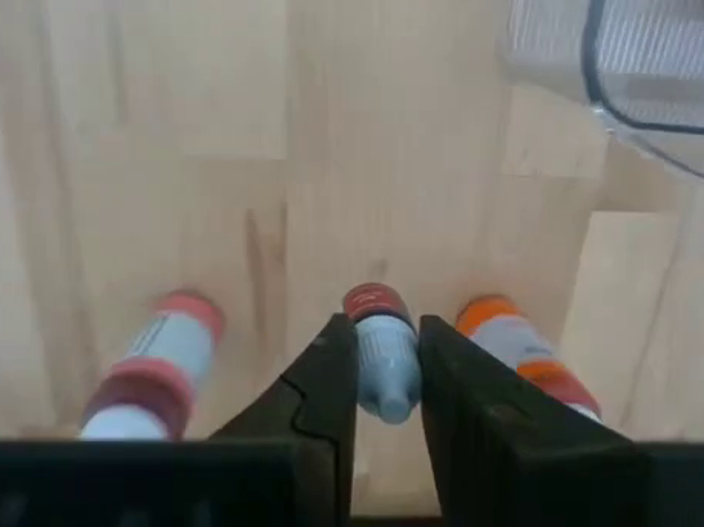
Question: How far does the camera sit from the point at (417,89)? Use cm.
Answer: roughly 20.4 centimeters

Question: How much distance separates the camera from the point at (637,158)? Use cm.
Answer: roughly 22.1 centimeters

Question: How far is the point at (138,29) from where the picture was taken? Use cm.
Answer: roughly 18.9 centimeters

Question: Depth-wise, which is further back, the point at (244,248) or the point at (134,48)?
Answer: the point at (244,248)

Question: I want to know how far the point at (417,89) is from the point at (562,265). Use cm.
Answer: roughly 10.8 centimeters

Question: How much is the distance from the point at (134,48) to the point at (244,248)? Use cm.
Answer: roughly 9.2 centimeters

